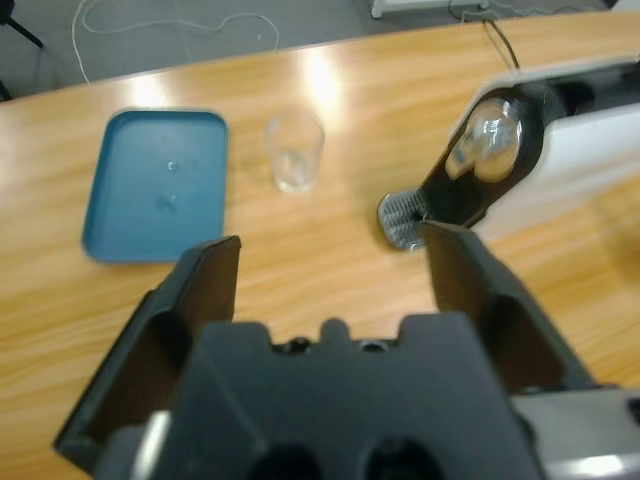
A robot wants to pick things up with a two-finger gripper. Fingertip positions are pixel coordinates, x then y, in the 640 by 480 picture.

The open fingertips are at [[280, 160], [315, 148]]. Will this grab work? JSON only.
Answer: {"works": false, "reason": "too_narrow"}

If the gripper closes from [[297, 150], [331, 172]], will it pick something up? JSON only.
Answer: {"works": true}

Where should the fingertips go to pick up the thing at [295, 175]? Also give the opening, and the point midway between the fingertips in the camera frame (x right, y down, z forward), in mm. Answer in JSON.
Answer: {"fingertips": [[268, 162], [326, 147]], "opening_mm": 90, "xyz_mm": [-42, -153, 432]}

